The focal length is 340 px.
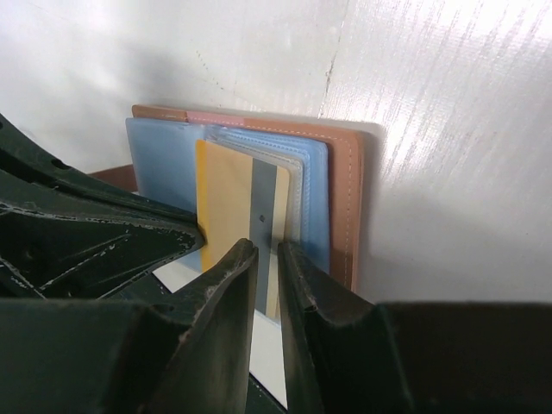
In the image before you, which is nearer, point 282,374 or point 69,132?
point 282,374

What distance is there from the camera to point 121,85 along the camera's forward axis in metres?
0.22

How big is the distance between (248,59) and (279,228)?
7.4 centimetres

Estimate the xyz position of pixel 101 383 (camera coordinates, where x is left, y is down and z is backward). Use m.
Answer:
(0.015, 0.015, -0.028)

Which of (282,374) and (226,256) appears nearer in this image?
(226,256)

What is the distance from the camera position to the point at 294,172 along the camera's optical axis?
0.13 metres

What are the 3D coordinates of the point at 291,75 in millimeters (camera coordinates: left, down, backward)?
(-7, -52, -135)

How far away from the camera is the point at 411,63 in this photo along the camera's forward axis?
0.348 ft

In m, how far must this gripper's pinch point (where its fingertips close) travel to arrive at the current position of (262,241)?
0.009

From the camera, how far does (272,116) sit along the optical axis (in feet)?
0.48

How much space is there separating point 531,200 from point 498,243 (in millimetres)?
16

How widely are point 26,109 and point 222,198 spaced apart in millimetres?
321

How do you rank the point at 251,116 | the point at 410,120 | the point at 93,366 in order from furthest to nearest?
the point at 251,116 → the point at 410,120 → the point at 93,366

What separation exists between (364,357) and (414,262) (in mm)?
100

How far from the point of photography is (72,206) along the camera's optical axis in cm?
15.6

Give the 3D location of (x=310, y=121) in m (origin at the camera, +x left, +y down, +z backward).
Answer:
(-0.014, -0.034, -0.136)

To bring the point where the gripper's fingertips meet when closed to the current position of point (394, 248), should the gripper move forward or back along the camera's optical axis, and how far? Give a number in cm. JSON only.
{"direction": "back", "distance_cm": 2.2}

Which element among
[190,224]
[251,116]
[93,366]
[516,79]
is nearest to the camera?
[93,366]

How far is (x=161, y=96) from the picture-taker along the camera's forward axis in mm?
192

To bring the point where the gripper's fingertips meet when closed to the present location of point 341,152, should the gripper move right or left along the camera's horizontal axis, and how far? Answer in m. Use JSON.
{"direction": "right", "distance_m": 0.027}

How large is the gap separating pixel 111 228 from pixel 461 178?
151 mm

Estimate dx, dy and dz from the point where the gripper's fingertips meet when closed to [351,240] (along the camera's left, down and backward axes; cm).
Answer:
(-3.2, -0.5, 1.7)

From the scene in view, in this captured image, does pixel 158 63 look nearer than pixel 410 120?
No

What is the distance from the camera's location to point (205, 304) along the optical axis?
75mm

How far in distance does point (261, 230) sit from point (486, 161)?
91 mm

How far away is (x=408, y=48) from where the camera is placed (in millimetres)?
105

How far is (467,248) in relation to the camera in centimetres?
11.2
